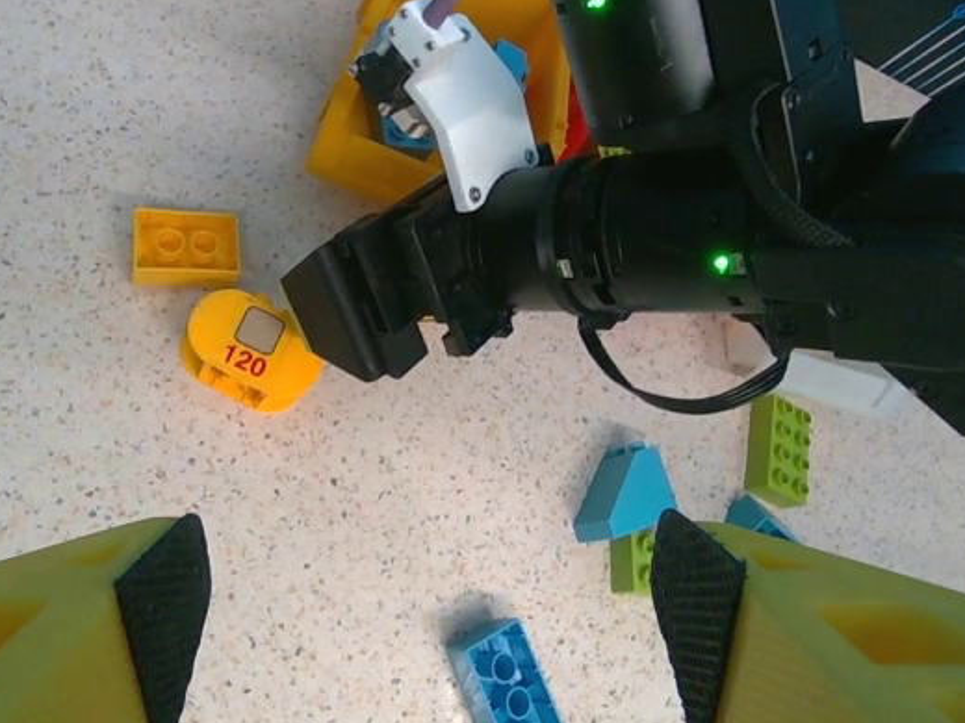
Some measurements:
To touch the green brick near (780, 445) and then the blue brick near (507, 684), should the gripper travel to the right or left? Left.
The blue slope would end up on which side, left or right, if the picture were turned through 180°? Left.
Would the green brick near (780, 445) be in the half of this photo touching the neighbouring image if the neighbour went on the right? Yes.
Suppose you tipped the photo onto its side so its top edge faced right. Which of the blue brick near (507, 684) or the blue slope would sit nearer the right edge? The blue slope.
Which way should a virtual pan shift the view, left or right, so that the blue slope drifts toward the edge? Left.
